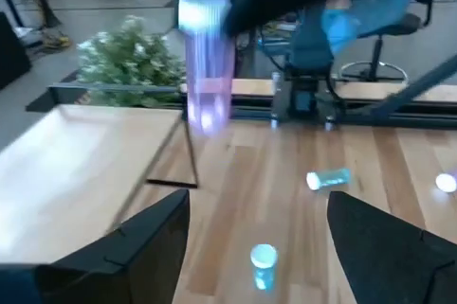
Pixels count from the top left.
grip width for the white cap at [264, 254]: 2.9 cm
distance from camera to the white cap at [264, 254]: 33.7 cm
